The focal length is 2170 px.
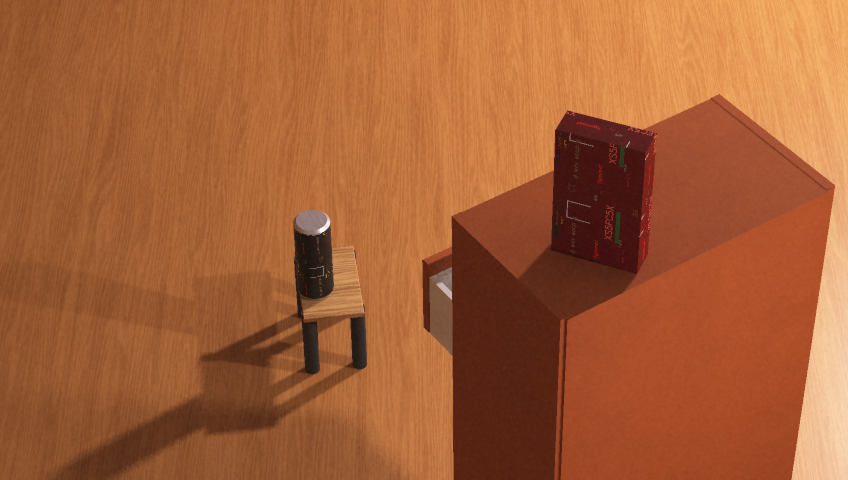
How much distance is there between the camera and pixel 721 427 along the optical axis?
263.6 cm

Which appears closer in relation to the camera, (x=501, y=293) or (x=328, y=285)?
(x=501, y=293)

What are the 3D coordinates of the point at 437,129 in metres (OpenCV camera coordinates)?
(0.023, -0.185, 3.629)

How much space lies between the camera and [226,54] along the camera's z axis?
3.79 metres

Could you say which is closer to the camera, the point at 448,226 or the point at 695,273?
the point at 695,273

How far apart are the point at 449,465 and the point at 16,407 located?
64.2 centimetres

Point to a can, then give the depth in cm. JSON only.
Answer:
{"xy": [313, 254], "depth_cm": 308.9}

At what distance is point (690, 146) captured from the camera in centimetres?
253.9

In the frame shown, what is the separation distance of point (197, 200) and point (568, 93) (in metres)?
0.67

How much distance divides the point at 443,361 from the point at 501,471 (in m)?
0.62

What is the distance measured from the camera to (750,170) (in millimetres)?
2505

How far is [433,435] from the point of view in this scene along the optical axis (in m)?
3.11

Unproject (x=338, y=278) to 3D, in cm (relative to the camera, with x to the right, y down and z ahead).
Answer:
(-12.6, 5.7, 318.7)

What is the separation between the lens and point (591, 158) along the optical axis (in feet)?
7.53

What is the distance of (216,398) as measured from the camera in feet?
10.40

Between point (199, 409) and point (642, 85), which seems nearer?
point (199, 409)

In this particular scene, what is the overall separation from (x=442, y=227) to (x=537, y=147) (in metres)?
0.25

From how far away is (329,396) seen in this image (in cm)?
317.1
